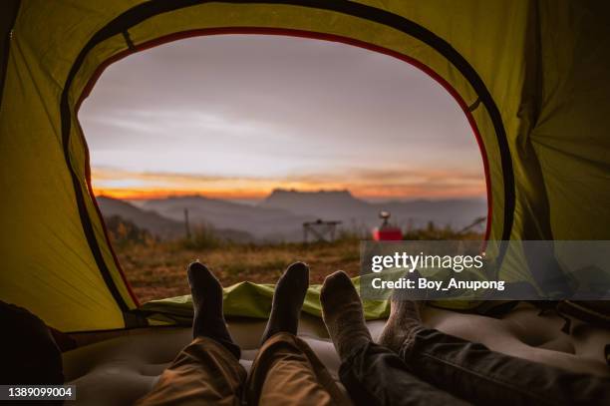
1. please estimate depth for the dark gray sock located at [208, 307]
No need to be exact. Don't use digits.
One hundred seven centimetres
